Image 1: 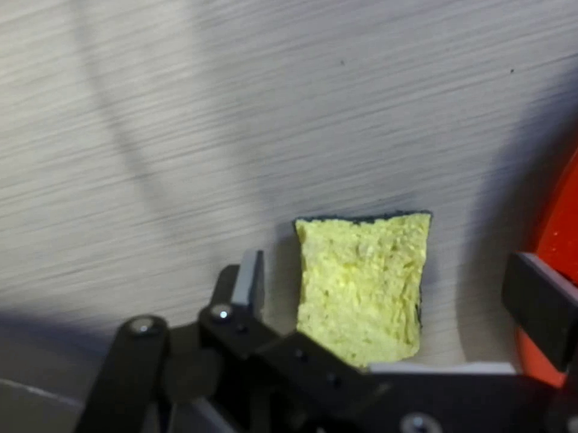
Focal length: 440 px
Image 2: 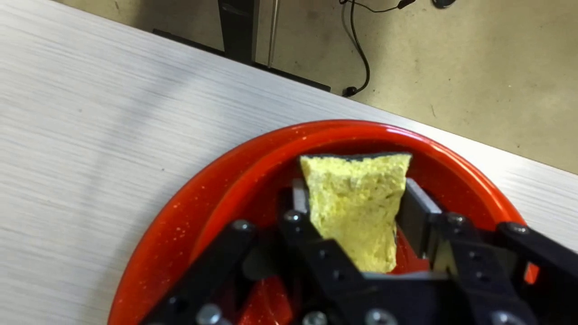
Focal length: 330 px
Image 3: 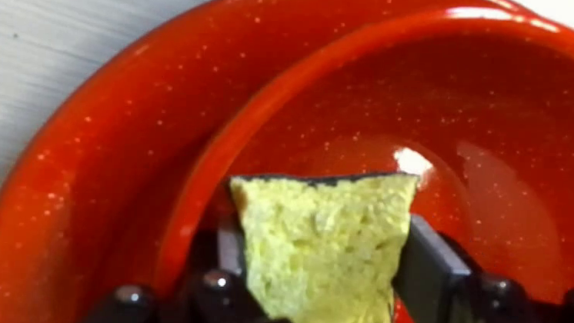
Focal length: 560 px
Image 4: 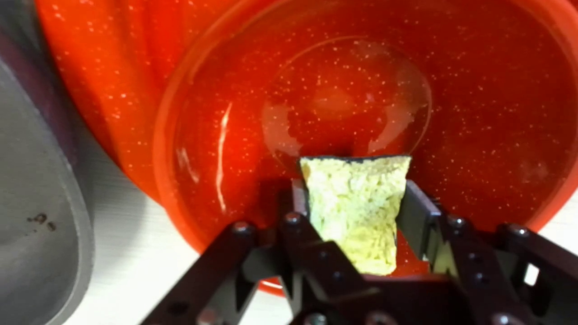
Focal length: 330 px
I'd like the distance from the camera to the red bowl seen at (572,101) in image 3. about 185 millimeters
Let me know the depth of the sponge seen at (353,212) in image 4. about 157 millimeters
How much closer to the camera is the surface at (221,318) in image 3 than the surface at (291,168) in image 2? 61 millimeters
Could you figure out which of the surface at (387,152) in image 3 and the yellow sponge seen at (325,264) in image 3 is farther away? the surface at (387,152) in image 3
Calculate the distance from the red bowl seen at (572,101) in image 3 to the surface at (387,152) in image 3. about 57 millimeters
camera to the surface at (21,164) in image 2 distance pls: about 192 millimeters
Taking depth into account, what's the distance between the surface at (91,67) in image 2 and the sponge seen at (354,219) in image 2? about 181 millimeters
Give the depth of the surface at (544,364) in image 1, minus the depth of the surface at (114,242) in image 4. -66 millimeters
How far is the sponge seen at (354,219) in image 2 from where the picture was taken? about 152 millimeters
